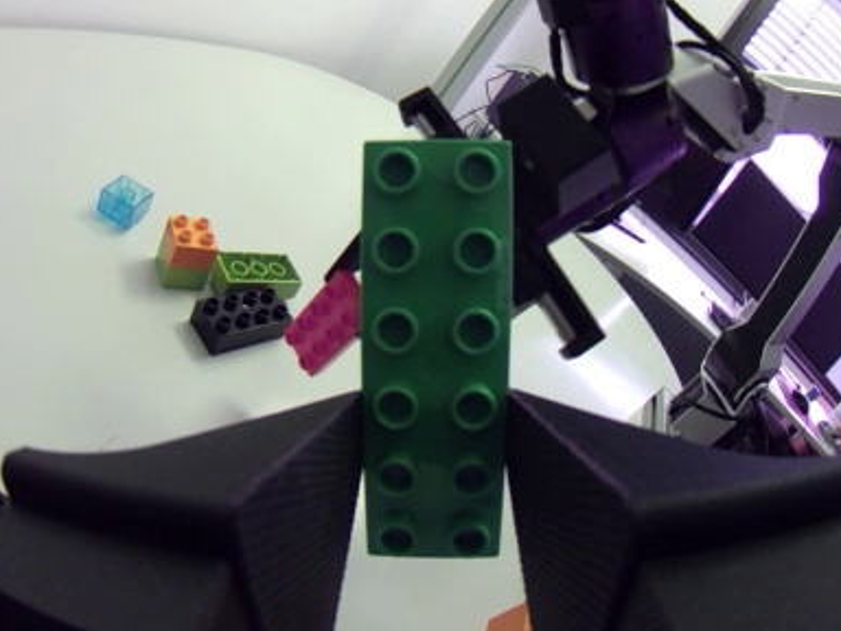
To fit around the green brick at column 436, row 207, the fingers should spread 3.1 cm.
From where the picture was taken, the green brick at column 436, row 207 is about 10.4 cm away.
